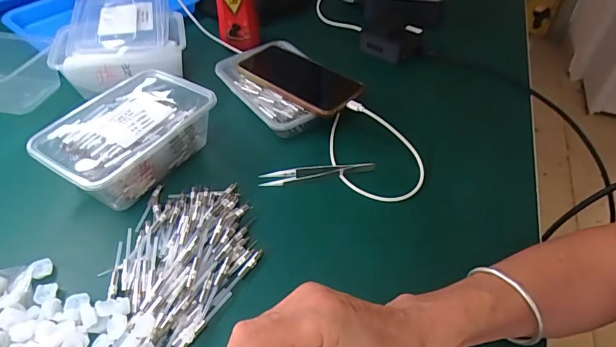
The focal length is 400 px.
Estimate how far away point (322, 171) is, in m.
0.438
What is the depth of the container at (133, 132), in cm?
44.6
